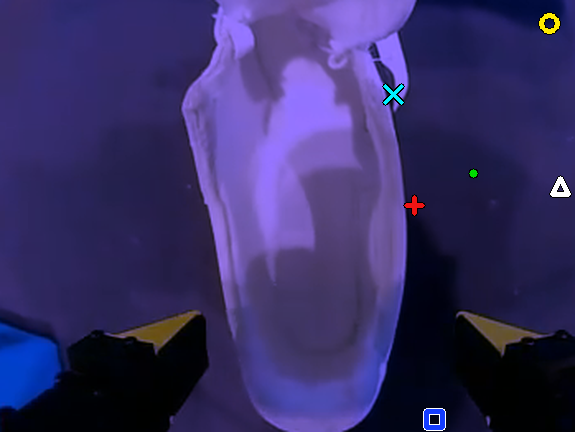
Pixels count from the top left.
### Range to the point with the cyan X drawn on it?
That's 206 mm.

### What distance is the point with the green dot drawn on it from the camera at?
Its depth is about 200 mm.

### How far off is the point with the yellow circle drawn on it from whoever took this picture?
Roughly 189 mm.

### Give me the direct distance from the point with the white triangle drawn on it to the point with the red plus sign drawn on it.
Close to 114 mm.

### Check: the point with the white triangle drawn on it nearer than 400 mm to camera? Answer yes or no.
yes

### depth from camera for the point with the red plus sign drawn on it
Close to 205 mm.

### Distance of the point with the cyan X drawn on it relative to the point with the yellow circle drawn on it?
I get 161 mm.

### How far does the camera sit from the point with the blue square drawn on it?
The camera is 200 mm from the point with the blue square drawn on it.

